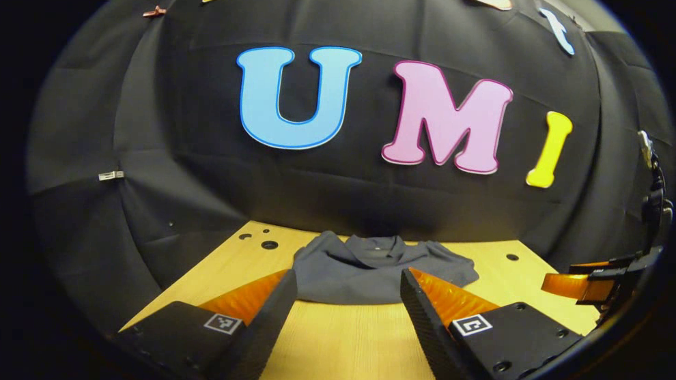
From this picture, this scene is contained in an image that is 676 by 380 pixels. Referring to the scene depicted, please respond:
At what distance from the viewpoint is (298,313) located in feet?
1.25

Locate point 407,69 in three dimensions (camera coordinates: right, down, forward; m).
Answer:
(0.168, -0.332, 0.437)

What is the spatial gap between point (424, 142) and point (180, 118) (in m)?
0.75

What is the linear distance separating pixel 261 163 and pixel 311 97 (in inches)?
9.86

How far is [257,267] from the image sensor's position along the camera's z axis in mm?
521

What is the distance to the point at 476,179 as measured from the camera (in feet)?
1.76

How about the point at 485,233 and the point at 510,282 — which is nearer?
the point at 510,282

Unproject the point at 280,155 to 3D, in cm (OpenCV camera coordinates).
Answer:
(-15.5, -10.5, 57.1)

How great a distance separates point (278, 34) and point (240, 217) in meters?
0.69

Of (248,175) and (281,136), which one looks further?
(248,175)

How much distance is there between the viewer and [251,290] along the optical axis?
114 millimetres

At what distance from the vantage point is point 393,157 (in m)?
0.54

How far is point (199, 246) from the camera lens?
0.69 m

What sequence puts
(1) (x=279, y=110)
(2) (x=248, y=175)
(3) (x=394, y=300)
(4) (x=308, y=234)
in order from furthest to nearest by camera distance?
(4) (x=308, y=234) > (2) (x=248, y=175) > (1) (x=279, y=110) > (3) (x=394, y=300)

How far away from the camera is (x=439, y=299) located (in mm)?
99

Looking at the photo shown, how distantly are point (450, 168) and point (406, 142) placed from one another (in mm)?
153

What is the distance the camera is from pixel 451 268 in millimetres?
534

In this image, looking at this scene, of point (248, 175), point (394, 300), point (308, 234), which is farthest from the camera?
point (308, 234)

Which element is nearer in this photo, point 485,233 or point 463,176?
point 463,176

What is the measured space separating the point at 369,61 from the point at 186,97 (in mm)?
561

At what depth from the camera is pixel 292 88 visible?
483mm

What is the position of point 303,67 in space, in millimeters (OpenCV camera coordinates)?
(-91, -341, 459)

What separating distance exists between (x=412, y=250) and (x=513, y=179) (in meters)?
0.42
